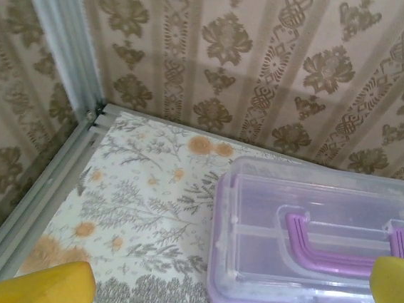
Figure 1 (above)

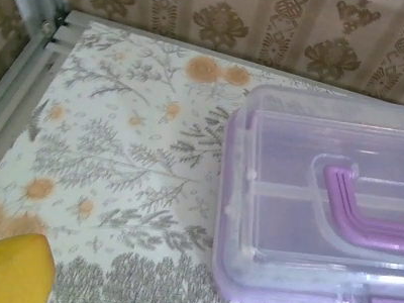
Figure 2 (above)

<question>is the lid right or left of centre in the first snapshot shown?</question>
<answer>right</answer>
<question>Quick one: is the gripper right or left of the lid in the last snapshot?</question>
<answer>left</answer>
